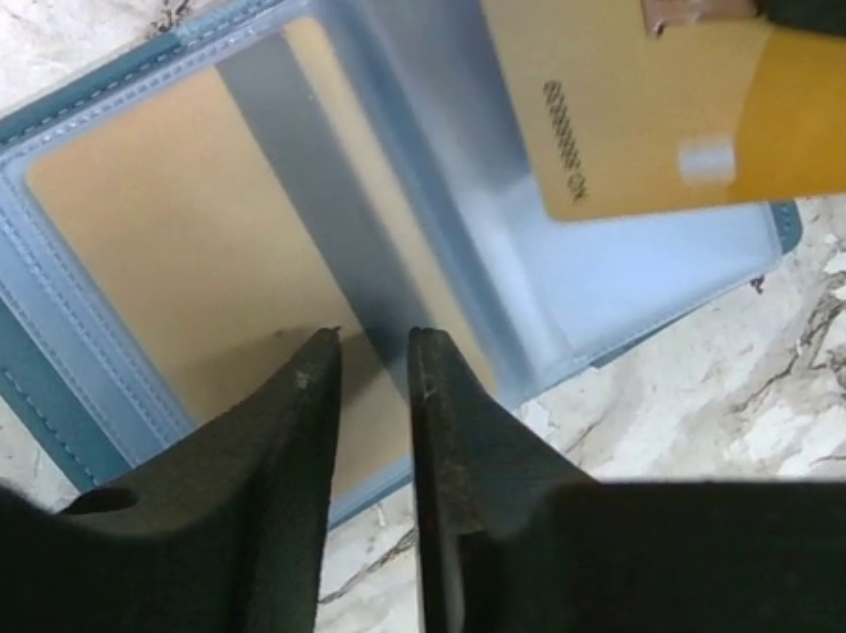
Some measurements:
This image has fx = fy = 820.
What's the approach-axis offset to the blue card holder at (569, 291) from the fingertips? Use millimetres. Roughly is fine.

19mm.

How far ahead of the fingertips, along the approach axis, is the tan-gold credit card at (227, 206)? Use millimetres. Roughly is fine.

14mm.

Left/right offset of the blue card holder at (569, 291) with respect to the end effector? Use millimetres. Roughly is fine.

Right: 39mm.

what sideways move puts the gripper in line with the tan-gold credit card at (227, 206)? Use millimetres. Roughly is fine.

Left: 25mm.

